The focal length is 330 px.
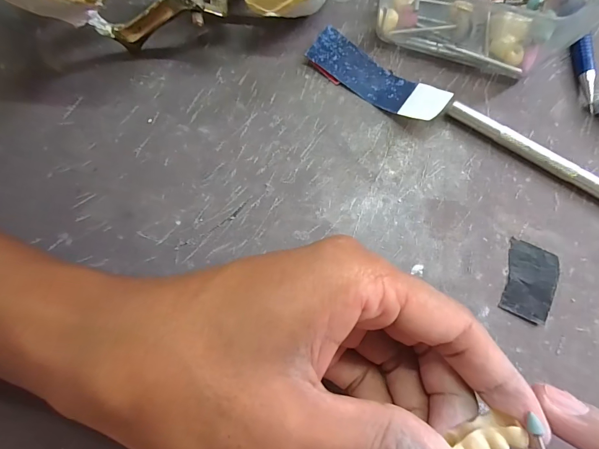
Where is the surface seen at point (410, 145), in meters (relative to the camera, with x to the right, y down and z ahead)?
(0.057, -0.040, 0.168)

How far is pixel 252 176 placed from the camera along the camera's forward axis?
16.6cm

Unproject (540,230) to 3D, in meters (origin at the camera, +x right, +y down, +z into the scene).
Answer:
(0.117, 0.003, 0.159)

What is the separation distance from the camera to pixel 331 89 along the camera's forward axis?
0.175 m

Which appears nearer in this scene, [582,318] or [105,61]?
[582,318]

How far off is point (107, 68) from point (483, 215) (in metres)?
0.211

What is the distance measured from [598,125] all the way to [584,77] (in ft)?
0.083

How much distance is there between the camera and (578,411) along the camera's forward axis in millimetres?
102

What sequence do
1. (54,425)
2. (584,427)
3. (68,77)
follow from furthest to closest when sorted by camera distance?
(68,77) > (54,425) > (584,427)

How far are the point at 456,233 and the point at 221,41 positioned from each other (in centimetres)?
16.0

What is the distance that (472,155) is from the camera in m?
0.167

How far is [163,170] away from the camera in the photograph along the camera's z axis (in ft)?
0.549

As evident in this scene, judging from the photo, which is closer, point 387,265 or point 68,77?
point 387,265

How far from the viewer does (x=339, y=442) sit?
89 millimetres

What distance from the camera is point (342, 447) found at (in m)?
0.089

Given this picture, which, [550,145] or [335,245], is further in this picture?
[550,145]

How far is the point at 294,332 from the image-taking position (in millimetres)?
91

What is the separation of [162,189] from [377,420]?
13.7 cm

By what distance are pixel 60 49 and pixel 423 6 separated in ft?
0.646

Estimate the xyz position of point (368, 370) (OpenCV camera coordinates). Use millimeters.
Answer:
(29, 61, 137)

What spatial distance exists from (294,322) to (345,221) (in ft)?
0.264

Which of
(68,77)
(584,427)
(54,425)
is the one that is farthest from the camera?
(68,77)

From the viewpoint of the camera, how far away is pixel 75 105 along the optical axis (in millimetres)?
175
